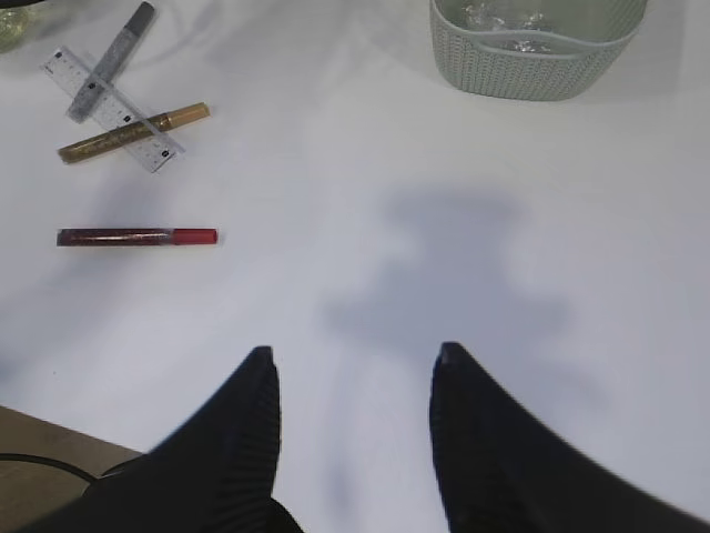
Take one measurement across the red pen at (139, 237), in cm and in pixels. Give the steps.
Actual size ≈ 13.2 cm
Endpoints: (57, 237), (216, 237)
Size in the image = 216 − 57 = 159 px
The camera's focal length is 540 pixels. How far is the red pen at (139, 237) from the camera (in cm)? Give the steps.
Depth = focal length × actual size / size in the image = 540 × 13.2 / 159 = 44.8 cm
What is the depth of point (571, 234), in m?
0.42
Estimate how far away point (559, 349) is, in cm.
39.5
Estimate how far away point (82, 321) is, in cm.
43.4
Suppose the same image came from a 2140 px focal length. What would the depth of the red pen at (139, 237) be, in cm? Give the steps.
Depth = focal length × actual size / size in the image = 2140 × 13.2 / 159 = 177.7 cm
